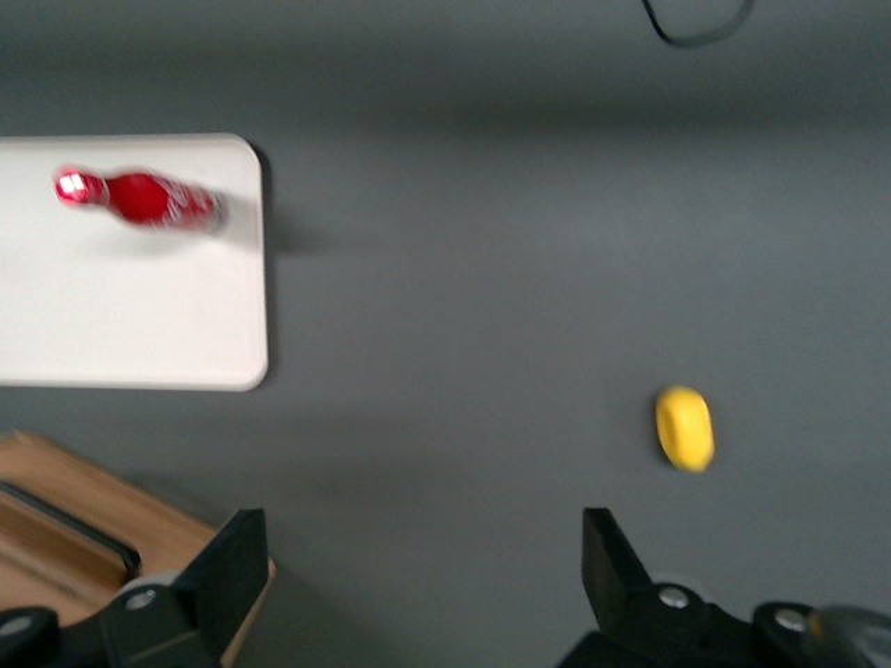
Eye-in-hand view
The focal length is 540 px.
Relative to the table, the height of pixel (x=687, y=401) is forty-one millimetres.
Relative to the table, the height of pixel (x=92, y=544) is one hundred twenty-five millimetres.
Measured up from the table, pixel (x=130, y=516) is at fifty-six millimetres.
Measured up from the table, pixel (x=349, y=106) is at zero millimetres.
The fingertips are four hundred twenty-six millimetres off the table.
